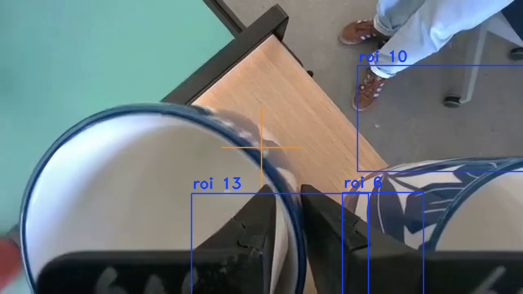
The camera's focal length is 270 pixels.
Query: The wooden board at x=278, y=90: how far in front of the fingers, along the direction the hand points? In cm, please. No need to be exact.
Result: 9
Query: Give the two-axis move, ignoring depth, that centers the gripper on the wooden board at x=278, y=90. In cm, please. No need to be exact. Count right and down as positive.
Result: (+0, -3)
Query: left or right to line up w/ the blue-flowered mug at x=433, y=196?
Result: right
